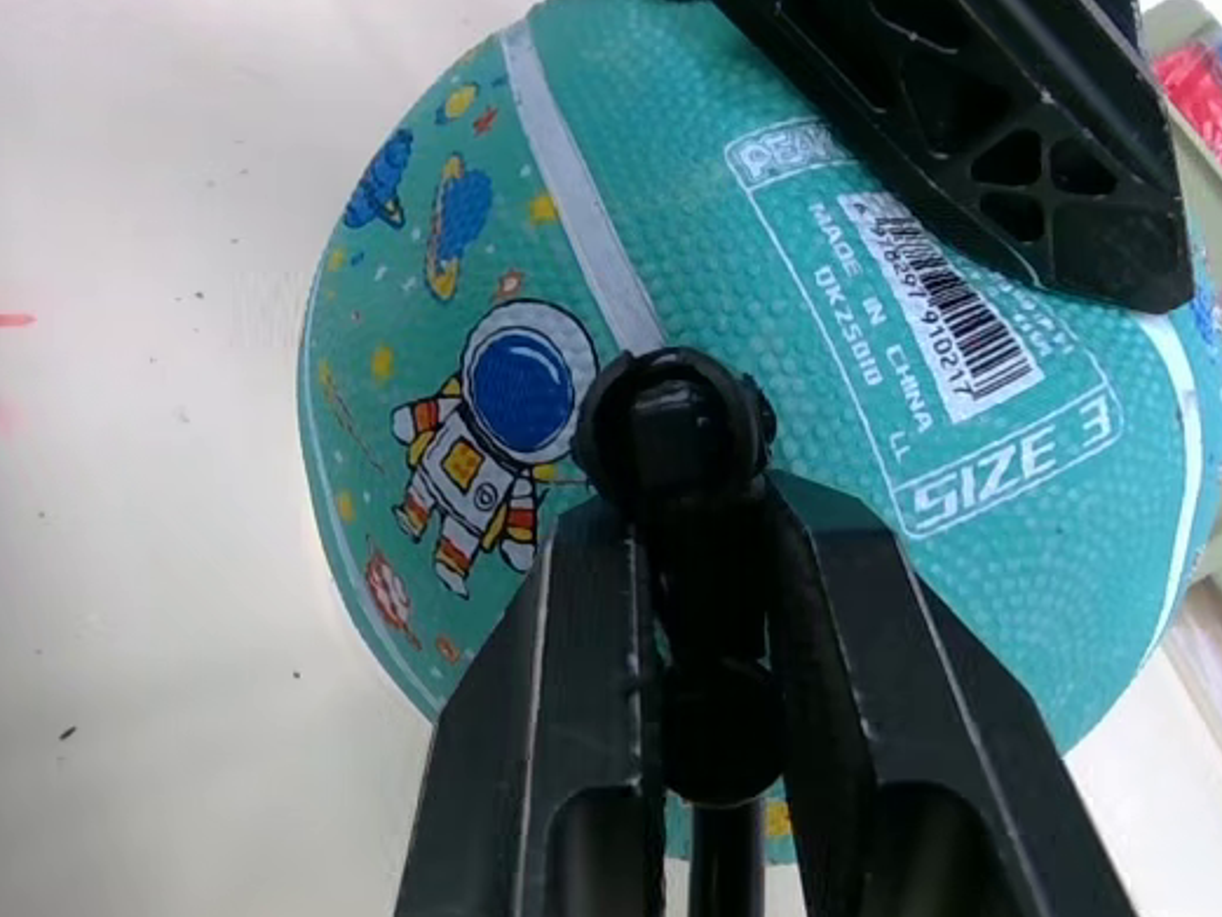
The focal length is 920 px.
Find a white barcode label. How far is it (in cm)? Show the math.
Location: (976, 359)
Edges: (895, 198), (1000, 402)
Size in the image = √((1000 - 895)² + (402 - 198)²) = 229 px
True size ≈ 2.8 cm
Depth = focal length · true size / size in the image = 920 · 2.8 / 229 = 11.2 cm
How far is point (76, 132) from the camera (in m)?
0.220
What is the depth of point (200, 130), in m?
0.242
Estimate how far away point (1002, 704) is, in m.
0.063
